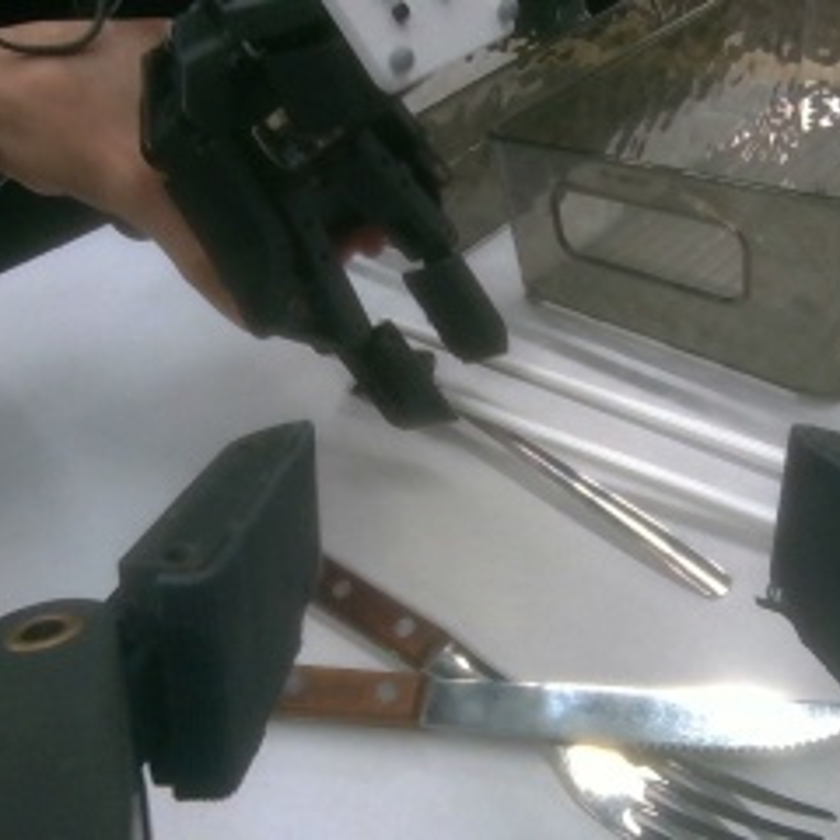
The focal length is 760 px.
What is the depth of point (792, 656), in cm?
19.7
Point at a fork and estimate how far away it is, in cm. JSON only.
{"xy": [656, 796], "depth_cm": 17.6}
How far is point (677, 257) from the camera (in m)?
0.294
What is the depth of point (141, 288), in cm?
44.0
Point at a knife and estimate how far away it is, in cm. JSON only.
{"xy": [558, 712], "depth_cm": 19.1}
